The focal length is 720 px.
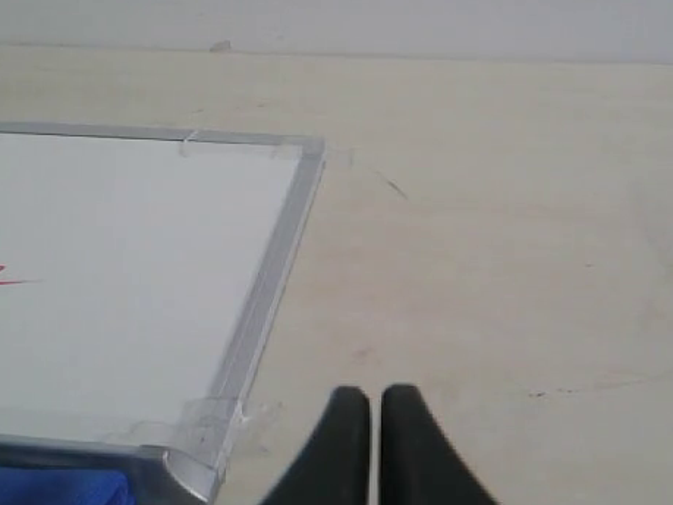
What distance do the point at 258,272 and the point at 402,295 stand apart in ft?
0.280

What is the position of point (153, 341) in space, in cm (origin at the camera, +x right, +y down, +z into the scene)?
(-9.4, 4.6, 38.3)

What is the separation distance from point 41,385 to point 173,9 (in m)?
0.423

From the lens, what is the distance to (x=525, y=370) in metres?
0.355

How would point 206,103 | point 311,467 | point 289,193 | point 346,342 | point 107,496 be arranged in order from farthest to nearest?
point 206,103, point 289,193, point 346,342, point 107,496, point 311,467

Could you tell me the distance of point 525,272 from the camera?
1.356 ft

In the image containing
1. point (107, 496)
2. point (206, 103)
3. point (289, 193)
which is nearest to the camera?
point (107, 496)

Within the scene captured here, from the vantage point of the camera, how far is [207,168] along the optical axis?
0.520 meters

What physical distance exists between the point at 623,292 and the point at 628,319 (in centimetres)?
2.2

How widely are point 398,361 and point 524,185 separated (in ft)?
0.606

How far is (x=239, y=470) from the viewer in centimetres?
32.3

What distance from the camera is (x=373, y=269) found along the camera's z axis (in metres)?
0.423

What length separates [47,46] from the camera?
0.720m

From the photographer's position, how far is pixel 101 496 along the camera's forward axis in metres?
0.279

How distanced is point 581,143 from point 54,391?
38.9 cm

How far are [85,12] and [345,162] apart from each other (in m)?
0.333

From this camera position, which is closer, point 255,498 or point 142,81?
point 255,498

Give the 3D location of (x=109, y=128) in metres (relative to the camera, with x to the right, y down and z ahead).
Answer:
(-0.175, -0.096, 0.573)

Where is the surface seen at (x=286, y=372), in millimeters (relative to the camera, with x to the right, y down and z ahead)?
(-25, 60, 363)

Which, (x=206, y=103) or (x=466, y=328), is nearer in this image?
(x=466, y=328)

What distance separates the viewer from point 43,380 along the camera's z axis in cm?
36.6

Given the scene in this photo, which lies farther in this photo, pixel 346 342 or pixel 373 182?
pixel 373 182

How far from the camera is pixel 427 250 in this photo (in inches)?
17.15
